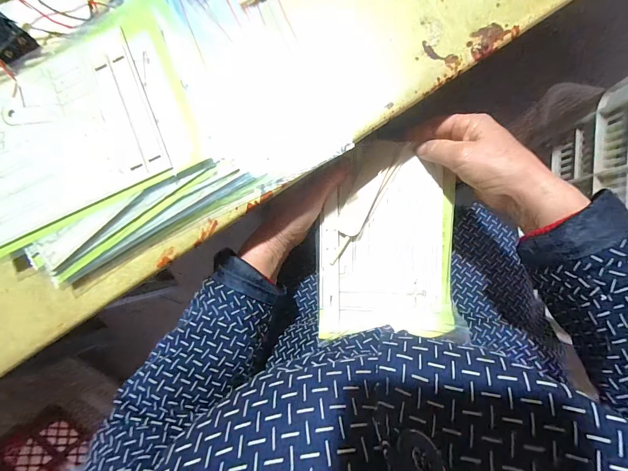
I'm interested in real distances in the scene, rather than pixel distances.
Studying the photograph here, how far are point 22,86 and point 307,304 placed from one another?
356 mm

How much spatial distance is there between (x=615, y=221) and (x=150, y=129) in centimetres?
36.3

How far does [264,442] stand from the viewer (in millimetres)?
160

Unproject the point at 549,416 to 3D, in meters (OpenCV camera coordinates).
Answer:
(0.112, 0.087, 0.154)

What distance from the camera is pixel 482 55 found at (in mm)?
263

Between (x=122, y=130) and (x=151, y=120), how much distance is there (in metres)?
0.026

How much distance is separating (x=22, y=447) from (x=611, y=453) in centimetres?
87.8

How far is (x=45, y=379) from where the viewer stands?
97.5 centimetres

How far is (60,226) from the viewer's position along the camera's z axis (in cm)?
26.3

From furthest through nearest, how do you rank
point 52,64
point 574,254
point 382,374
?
point 52,64 > point 574,254 > point 382,374

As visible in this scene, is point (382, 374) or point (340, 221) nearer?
point (382, 374)

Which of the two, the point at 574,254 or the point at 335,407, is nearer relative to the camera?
the point at 335,407

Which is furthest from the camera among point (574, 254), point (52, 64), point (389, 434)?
point (52, 64)

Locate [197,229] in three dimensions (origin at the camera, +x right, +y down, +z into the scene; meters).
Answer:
(-0.100, -0.005, 0.278)

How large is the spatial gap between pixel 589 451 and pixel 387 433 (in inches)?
3.60

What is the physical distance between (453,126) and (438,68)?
0.063 meters

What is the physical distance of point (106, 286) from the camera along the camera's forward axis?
0.285 m

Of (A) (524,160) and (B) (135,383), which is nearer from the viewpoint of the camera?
(A) (524,160)

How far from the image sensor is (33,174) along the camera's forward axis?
27.2 centimetres

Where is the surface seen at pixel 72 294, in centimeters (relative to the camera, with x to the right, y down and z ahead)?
(-21.4, 5.2, 28.6)

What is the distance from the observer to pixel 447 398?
0.167 metres

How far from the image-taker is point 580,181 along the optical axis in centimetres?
47.7

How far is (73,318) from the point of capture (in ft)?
0.944
